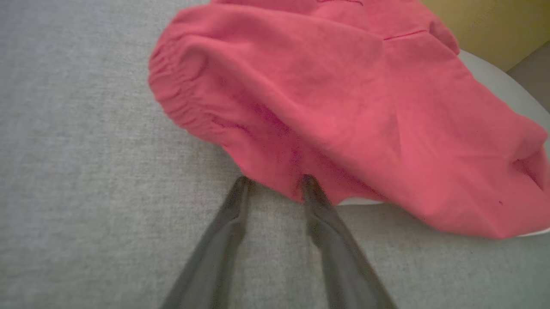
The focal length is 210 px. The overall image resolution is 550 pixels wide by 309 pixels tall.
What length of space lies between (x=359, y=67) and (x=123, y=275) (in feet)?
0.444

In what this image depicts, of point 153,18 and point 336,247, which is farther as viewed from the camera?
point 153,18

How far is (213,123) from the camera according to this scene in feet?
0.279

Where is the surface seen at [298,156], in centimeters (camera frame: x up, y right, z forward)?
(0.3, 1.1, 10.0)

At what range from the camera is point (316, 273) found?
92 millimetres

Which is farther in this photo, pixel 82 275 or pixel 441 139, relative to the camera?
pixel 441 139

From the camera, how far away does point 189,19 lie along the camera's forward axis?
69mm

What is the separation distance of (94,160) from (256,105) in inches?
2.82

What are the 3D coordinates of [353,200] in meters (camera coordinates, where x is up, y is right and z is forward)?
(-0.020, 0.042, 0.111)

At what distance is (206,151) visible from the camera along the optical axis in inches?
4.00

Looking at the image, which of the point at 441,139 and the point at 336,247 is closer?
the point at 336,247

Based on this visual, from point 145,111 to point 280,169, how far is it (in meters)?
0.072

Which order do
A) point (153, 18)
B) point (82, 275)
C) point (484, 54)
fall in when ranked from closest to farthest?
point (82, 275) → point (153, 18) → point (484, 54)

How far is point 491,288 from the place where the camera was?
0.121 m

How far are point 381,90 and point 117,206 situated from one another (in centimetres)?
13.6

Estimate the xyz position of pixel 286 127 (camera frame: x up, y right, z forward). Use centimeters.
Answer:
(1.6, 0.5, 9.2)

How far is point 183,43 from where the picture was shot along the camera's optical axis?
69 millimetres

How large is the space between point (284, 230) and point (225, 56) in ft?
0.244

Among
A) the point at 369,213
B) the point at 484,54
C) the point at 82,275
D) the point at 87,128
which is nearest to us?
the point at 82,275

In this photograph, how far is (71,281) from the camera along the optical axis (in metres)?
0.067

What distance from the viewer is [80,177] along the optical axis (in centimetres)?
8.1

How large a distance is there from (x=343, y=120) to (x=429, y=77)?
11.7cm

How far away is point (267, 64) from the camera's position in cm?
7.8
